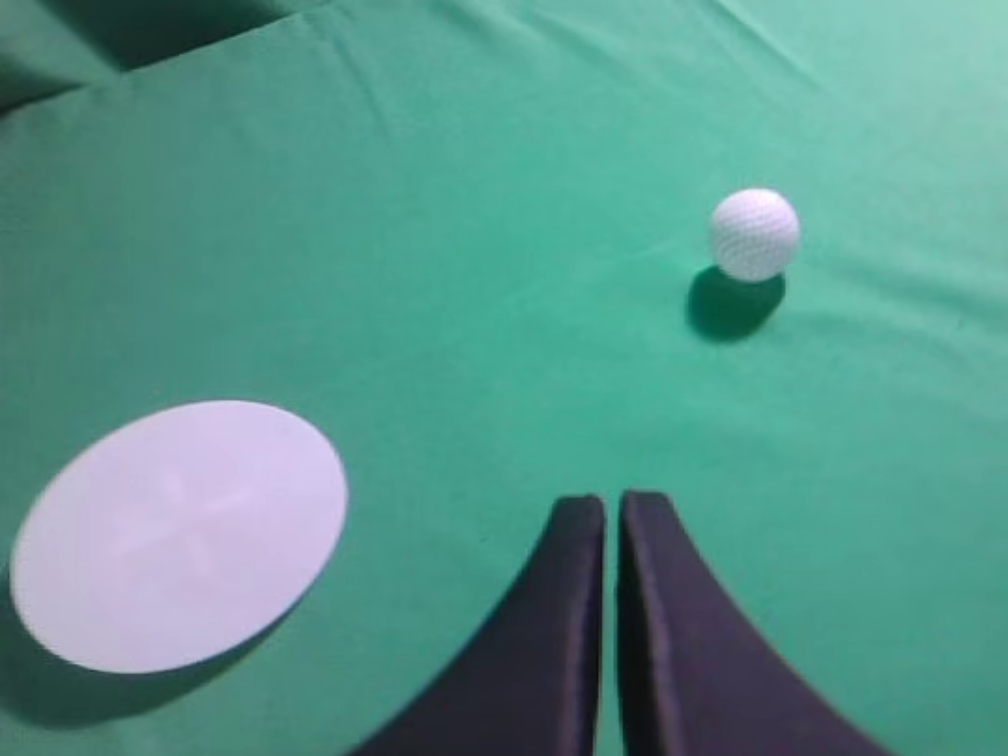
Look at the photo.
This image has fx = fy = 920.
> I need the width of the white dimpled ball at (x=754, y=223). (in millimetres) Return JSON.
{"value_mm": 37}
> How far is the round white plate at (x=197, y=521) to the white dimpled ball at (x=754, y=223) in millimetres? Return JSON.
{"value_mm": 248}
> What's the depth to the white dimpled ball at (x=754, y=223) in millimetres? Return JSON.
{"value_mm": 381}
